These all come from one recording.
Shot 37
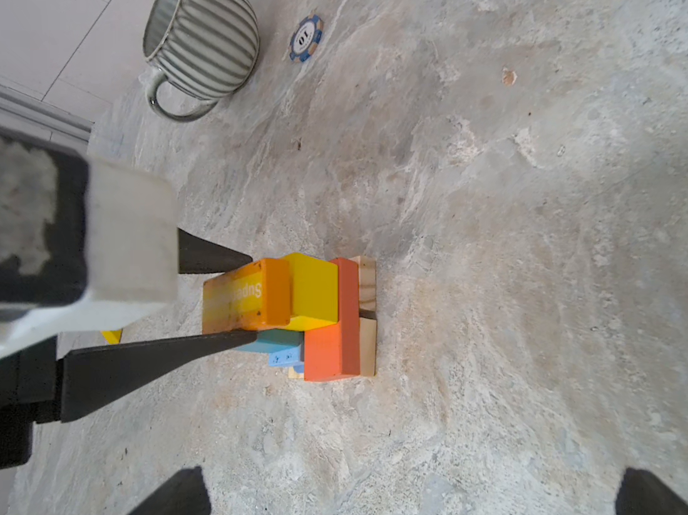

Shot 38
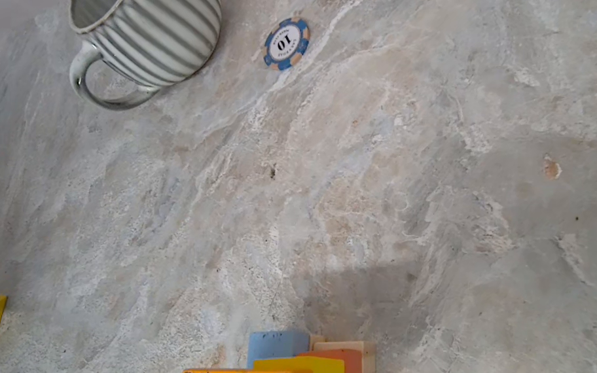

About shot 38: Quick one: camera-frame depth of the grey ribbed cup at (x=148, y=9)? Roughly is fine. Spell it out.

three hundred thirty-nine millimetres

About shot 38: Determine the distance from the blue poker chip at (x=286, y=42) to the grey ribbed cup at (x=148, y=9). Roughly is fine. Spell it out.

ninety-two millimetres

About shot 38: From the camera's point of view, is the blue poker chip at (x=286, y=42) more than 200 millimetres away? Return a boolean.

true

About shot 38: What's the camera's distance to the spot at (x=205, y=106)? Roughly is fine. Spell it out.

three hundred seventy-seven millimetres

